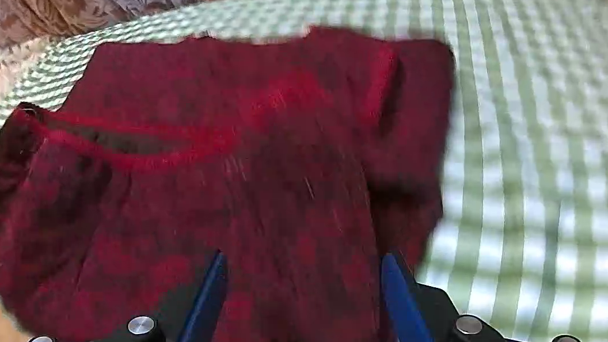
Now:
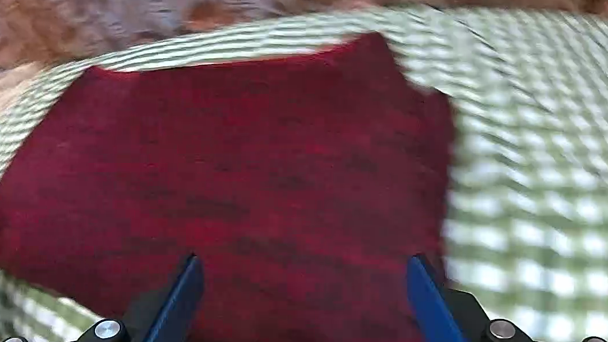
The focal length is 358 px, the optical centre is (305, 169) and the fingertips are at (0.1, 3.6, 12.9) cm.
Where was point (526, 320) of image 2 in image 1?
[525, 301]
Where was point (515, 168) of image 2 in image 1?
[522, 143]
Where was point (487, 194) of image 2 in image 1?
[490, 167]
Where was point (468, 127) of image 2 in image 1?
[474, 101]
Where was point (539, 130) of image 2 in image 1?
[549, 107]
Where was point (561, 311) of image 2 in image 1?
[562, 295]
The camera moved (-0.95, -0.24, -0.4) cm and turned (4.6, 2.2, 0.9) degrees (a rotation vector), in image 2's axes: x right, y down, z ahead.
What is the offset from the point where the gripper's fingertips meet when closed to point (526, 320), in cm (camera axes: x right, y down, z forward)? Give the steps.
Match in image 1: (525, 301)
Lens distortion: too large to triangulate
Depth by eye ≈ 15.8 cm
Right of the camera ≈ 12.3 cm
Down from the camera ≈ 8.4 cm
Offset = (right, down, depth) − fingertips = (12.3, 8.4, 15.8) − (0.1, 3.6, 12.9) = (12.2, 4.8, 2.9) cm
Between the fingers? no
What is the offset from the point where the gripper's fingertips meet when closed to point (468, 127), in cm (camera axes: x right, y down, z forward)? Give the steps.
Match in image 1: (474, 101)
Lens distortion: too large to triangulate
Depth by eye ≈ 28.3 cm
Right of the camera ≈ 14.1 cm
Down from the camera ≈ -3.6 cm
Offset = (right, down, depth) − fingertips = (14.1, -3.6, 28.3) − (0.1, 3.6, 12.9) = (14.0, -7.2, 15.4) cm
Between the fingers? no
